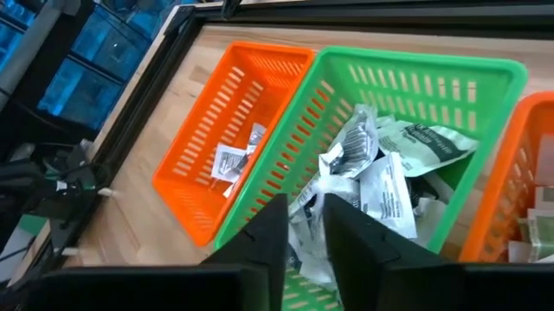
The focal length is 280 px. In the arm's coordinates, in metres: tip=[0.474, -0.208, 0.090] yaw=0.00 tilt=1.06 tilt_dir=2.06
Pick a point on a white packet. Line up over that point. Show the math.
White packet: pixel (431, 146)
Where the gripper would land: (392, 243)
Error right in the image ≈ 0.038 m
Error up in the image ≈ 0.045 m
Image right, in the arm's axes = (cos(yaw), sin(yaw)) = (cos(0.00), sin(0.00)) = (1.000, 0.000)
Image up, in the arm's axes = (-sin(yaw), cos(yaw)) = (0.000, 1.000)
Move = error right * image right + error up * image up = 0.038 * (1.000, 0.000) + 0.045 * (0.000, 1.000) = (0.038, 0.045) m
Goal = tip + move = (0.474, -0.208) + (0.038, 0.045) = (0.512, -0.163) m
Distance to move = sqrt(0.038^2 + 0.045^2) = 0.059 m
Lined up before moving (within 0.02 m)? 0.059 >= 0.02, so no
